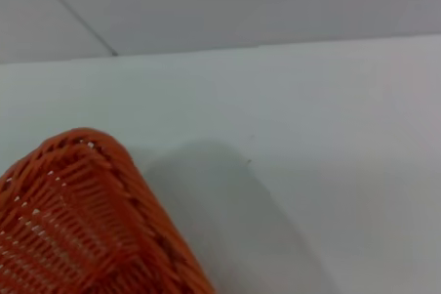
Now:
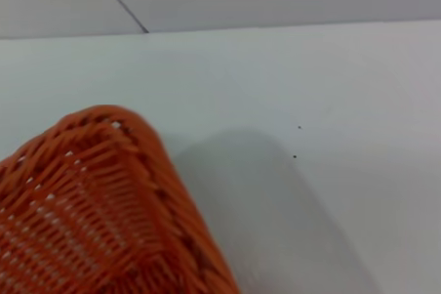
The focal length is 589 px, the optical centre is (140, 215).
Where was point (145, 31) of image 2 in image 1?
[114, 54]
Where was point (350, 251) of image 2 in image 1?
[303, 240]
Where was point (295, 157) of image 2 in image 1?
[250, 161]
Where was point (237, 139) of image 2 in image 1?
[201, 147]
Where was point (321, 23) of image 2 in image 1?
[268, 42]
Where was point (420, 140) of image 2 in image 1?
[357, 140]
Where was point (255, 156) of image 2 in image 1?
[217, 162]
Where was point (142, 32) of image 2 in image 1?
[111, 55]
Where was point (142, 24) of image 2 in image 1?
[112, 48]
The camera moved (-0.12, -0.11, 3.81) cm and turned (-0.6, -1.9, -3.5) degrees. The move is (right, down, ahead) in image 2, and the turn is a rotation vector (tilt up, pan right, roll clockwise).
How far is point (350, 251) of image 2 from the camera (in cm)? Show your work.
Same point in image 1: (303, 240)
Lens distortion: small
With the camera's turn undone = (303, 240) rotated by (0.6, 1.9, 3.5) degrees = (322, 245)
Shift in x = 322 − 350 = -28 px
Pixels from centre = 322 − 140 = 182 px
Depth = (focal length × move right − pixels from centre × move ahead) ÷ shift = (589 × (-0.12) − 182 × 3.81) ÷ (-28) = (-70.68 − 693.42) ÷ (-28) = -764.1 ÷ (-28) = 27.3 cm
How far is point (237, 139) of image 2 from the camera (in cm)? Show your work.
Same point in image 1: (201, 147)
Lens distortion: small
With the camera's turn undone = (201, 147) rotated by (0.6, 1.9, 3.5) degrees = (225, 145)
Shift in x = 225 − 237 = -12 px
Pixels from centre = 225 − 140 = 85 px
Depth = (focal length × move right − pixels from centre × move ahead) ÷ shift = (589 × (-0.12) − 85 × 3.81) ÷ (-12) = (-70.68 − 323.85) ÷ (-12) = -394.53 ÷ (-12) = 32.9 cm
